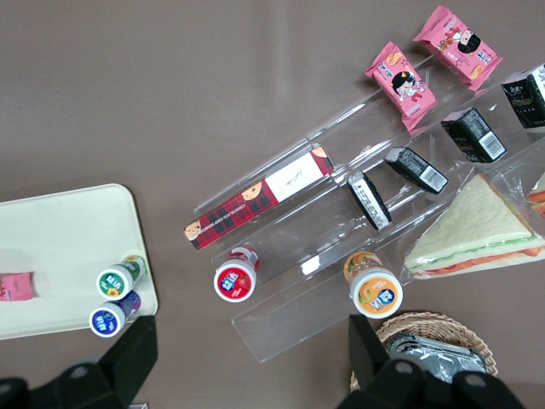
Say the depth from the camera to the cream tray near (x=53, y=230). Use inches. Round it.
24
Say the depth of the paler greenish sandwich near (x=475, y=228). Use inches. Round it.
14
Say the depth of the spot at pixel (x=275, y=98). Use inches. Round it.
22
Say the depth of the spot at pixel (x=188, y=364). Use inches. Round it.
25
